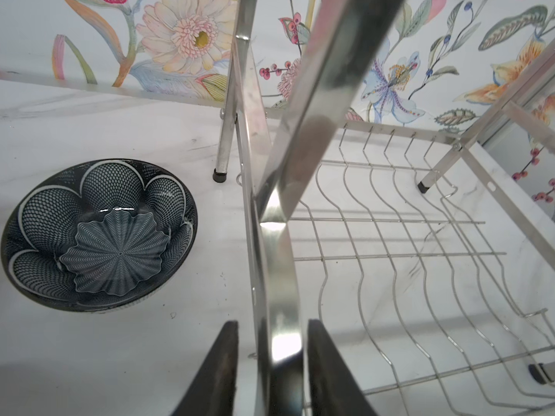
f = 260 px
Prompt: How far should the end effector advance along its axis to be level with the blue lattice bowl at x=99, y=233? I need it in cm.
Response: 11.6 centimeters.

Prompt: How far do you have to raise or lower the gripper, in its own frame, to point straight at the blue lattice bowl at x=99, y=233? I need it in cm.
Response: Down: 3.9 centimeters.

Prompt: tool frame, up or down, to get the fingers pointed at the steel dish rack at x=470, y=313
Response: Down.

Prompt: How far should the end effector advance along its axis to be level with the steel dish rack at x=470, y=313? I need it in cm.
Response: 13.2 centimeters.

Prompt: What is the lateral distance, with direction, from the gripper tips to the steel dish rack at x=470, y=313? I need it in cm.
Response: Right: 21.8 centimeters.

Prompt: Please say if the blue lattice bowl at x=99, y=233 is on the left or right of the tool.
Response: Left.

